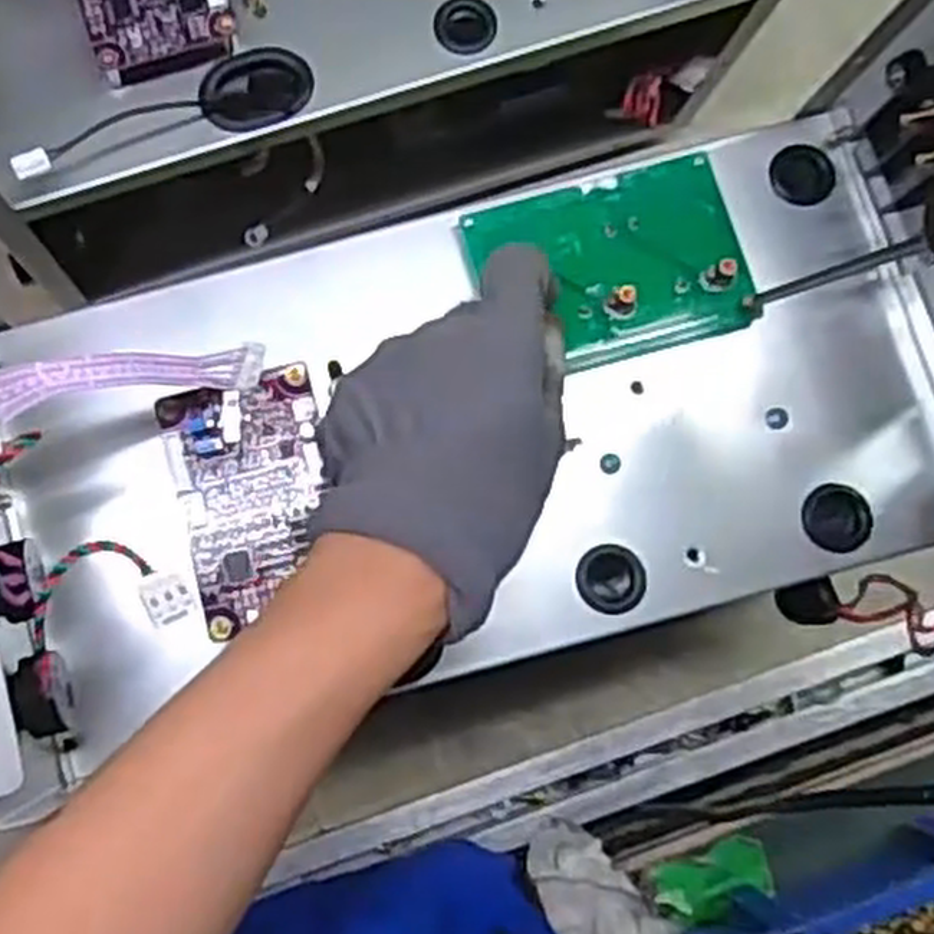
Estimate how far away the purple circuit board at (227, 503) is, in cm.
41.2
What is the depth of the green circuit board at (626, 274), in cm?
44.1
